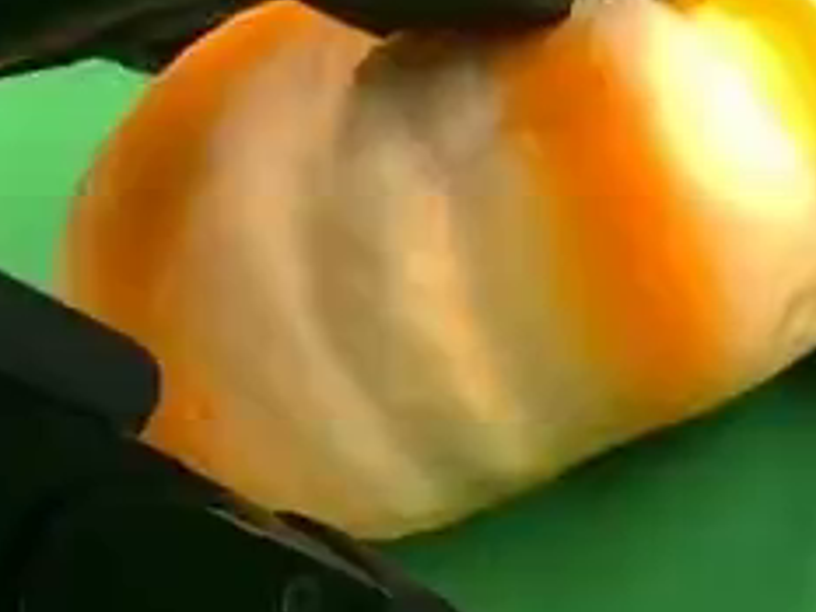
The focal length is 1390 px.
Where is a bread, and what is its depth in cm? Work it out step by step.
Location: (506, 257)
Edges: (502, 35), (545, 480)
Size in pixels = sqrt((545 - 502)^2 + (480 - 35)^2) = 447 px
True size ≈ 4.6 cm
Depth = focal length * true size / size in pixels = 1390 * 4.6 / 447 = 14.3 cm
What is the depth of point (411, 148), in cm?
13.4
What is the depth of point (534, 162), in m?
0.13
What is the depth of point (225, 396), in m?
0.14
